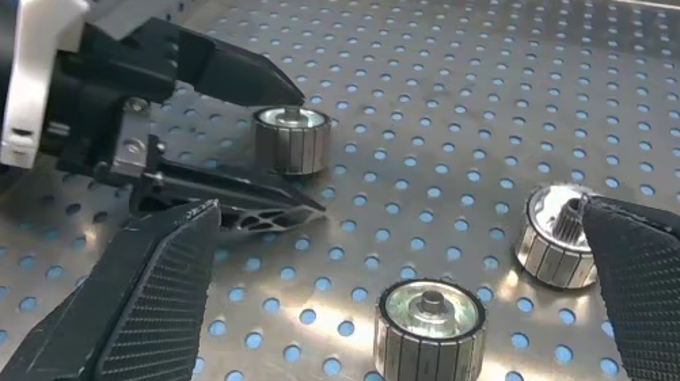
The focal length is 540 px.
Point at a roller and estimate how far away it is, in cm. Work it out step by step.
Location: (428, 336)
Opposite edges: (375, 335), (483, 342)
Size in the image = √((483 - 375)² + (342 - 335)²) = 108 px
True size ≈ 3.7 cm
Depth = focal length · true size / size in the image = 540 · 3.7 / 108 = 18.5 cm
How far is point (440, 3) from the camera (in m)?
0.393
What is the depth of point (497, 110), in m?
0.306
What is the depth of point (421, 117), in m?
0.301
